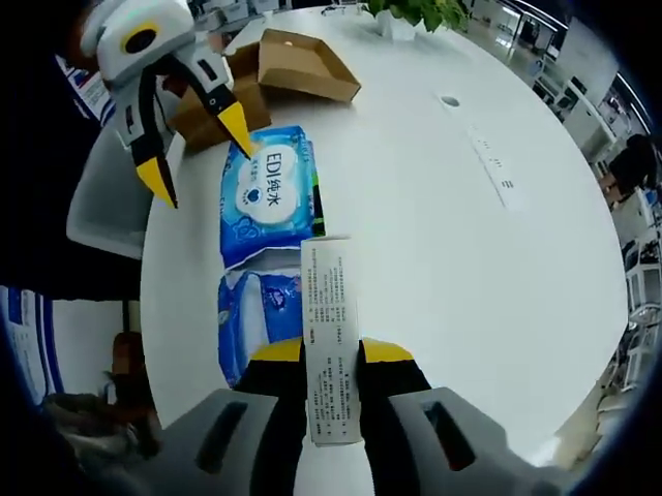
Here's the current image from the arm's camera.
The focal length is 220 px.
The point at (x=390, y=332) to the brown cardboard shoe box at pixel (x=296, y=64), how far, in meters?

Straight line: 0.48 meters.

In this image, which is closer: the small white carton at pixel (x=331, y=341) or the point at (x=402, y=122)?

Should be the small white carton at pixel (x=331, y=341).

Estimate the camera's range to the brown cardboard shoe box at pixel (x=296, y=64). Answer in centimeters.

Estimated at 32 centimeters.

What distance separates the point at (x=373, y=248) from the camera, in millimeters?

I'd estimate 235 millimeters.

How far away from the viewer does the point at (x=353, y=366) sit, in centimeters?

10 centimeters from the camera.

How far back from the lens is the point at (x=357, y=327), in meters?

0.10 meters.

